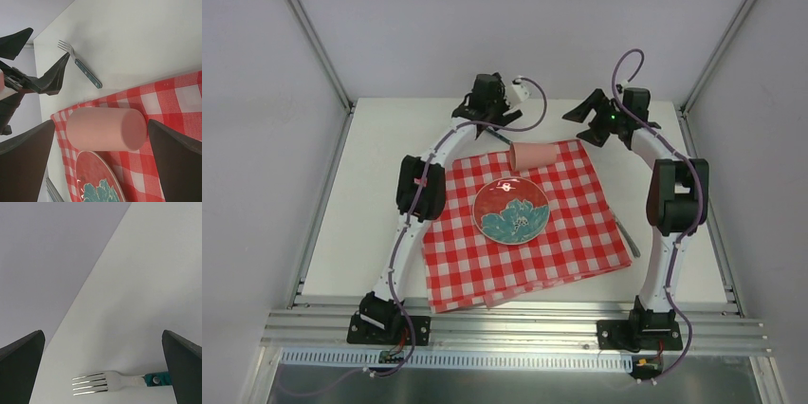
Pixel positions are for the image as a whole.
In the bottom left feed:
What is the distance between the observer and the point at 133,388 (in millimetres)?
211

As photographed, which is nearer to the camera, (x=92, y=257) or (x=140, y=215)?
(x=140, y=215)

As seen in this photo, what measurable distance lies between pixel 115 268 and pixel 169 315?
8.1cm

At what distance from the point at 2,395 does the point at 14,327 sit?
0.166 metres

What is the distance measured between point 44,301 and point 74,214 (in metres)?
0.105

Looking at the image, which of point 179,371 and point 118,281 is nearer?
point 179,371

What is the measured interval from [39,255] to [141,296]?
0.112 meters

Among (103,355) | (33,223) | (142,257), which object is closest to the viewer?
(33,223)

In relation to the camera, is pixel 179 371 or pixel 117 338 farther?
pixel 117 338

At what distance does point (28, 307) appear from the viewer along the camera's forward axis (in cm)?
23.6

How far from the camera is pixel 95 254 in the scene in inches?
9.63

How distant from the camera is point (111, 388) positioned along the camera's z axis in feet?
0.744

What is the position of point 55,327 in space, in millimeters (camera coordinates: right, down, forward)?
(-66, 37, 288)

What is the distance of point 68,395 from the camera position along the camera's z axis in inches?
10.67

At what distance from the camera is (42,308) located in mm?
249

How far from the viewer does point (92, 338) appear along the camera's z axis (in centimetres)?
24.8

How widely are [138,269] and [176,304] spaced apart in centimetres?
5.3

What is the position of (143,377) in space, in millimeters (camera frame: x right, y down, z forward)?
(43, 77, 203)

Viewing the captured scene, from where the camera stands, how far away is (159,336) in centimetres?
19.5

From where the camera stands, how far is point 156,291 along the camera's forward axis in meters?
0.200

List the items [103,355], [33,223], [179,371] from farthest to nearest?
[103,355]
[33,223]
[179,371]

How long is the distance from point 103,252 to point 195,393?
18.4 centimetres

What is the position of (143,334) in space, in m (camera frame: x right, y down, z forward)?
(0.042, 0.033, 0.206)
